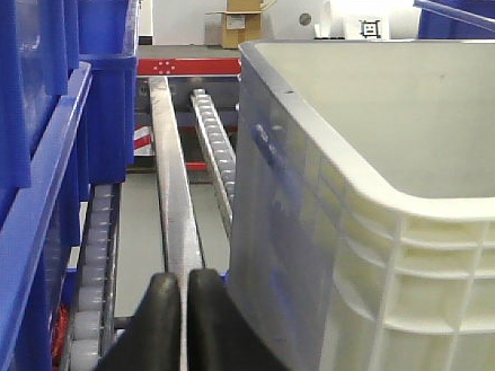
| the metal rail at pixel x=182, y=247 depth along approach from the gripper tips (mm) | 369 |
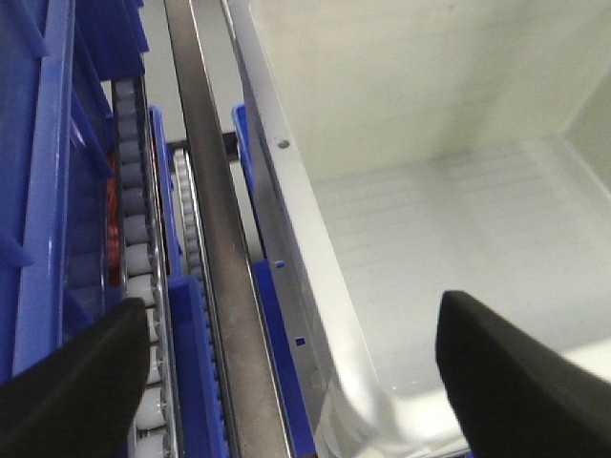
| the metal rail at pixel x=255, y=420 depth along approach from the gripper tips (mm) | 191 |
